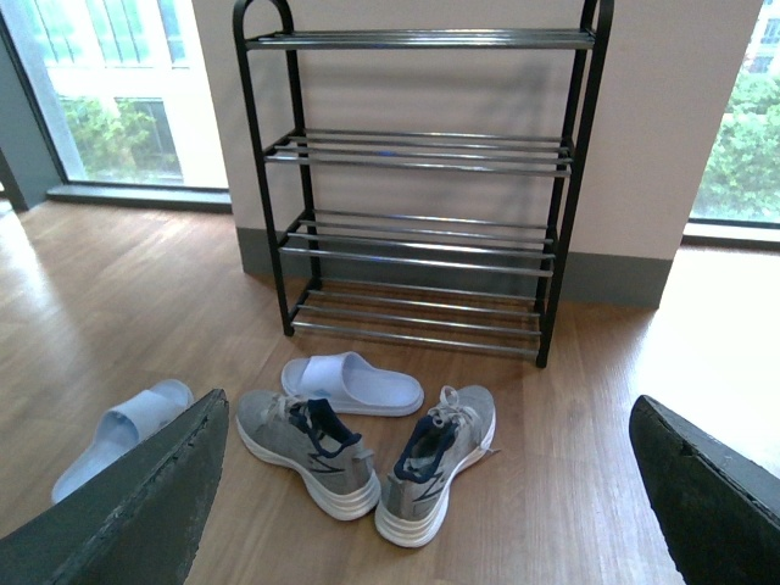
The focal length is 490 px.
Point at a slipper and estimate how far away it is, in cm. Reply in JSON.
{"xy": [128, 423], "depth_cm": 70.4}
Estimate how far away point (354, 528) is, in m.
0.65
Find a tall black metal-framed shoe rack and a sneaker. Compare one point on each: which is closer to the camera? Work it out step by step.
Tall black metal-framed shoe rack: pixel (510, 323), depth ≈ 102.0 cm
Sneaker: pixel (451, 438), depth ≈ 61.4 cm
Comparison: 61.4 < 102.0
Closer: sneaker
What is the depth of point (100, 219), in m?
1.48
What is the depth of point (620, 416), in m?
0.79
